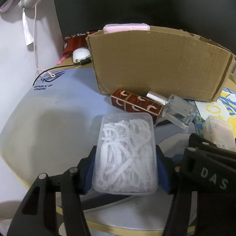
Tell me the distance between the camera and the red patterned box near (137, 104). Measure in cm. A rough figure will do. 15
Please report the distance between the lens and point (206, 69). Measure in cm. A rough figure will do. 11
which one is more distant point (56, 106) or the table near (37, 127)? point (56, 106)
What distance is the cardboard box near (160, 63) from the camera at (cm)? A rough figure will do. 13
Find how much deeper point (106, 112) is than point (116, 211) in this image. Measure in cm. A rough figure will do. 9
